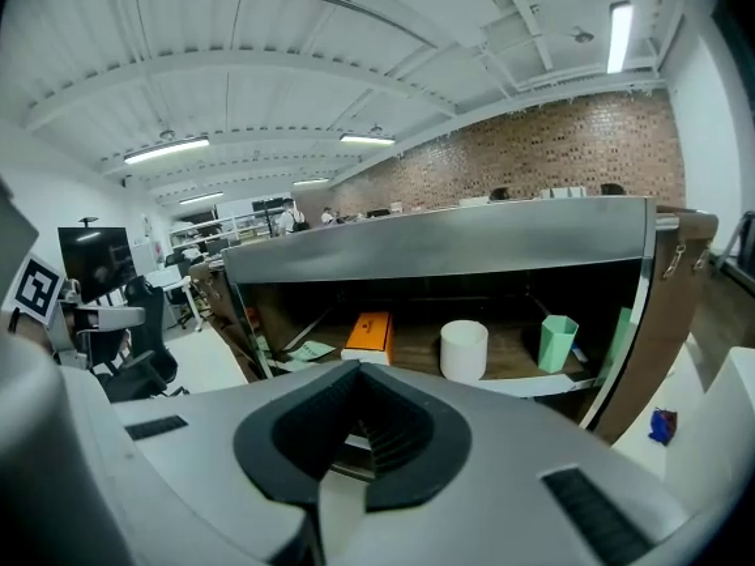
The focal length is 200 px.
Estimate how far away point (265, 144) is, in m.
3.094
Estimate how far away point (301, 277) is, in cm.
30.8
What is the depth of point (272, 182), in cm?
438.9
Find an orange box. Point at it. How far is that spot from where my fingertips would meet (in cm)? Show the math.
Where the fingertips would meet: at (353, 357), depth ≈ 10.7 cm
Orange box: at (370, 341), depth ≈ 37.1 cm
Ahead = object depth - fingertip depth = 37.1 - 10.7 = 26.4 cm
Right of the fingertips ≈ 1.6 cm
Down from the fingertips ≈ 9.8 cm
Distance = √(ahead² + right² + down²) = √(26.4² + 1.6² + 9.8²) = 28.2 cm
